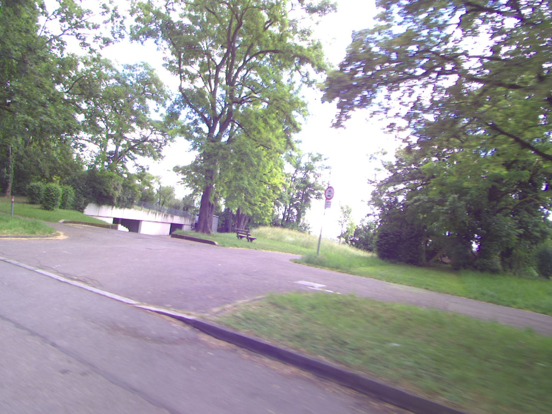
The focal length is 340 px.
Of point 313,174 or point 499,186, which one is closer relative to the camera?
point 499,186

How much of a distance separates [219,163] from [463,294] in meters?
13.2

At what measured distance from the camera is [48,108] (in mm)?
11724

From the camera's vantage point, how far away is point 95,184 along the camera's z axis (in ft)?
99.0

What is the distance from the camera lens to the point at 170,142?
123 feet

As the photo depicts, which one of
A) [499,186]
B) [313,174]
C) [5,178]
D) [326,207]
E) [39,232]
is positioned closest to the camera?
[39,232]

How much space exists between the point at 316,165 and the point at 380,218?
37.0 metres

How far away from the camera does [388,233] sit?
2105cm

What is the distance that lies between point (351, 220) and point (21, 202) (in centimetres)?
3522

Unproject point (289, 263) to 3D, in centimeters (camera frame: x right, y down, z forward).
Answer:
(47, 200, 1252)

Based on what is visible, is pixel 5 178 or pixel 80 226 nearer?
pixel 80 226

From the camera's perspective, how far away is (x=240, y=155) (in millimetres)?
19871

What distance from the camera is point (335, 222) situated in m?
45.6

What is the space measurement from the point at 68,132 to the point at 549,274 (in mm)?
21717

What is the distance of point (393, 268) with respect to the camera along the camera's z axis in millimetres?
16442

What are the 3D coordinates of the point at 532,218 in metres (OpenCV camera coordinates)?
(16.75, 0.72, 23.13)

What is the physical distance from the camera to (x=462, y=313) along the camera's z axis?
755 centimetres

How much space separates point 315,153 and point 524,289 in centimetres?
5020

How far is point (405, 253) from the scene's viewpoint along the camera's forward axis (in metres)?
20.1

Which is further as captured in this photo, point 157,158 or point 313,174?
point 313,174

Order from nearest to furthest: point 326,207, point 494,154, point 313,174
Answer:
1. point 494,154
2. point 326,207
3. point 313,174

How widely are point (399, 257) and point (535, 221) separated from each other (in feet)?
31.5

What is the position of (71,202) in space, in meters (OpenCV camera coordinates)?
(-17.25, -0.39, 27.91)
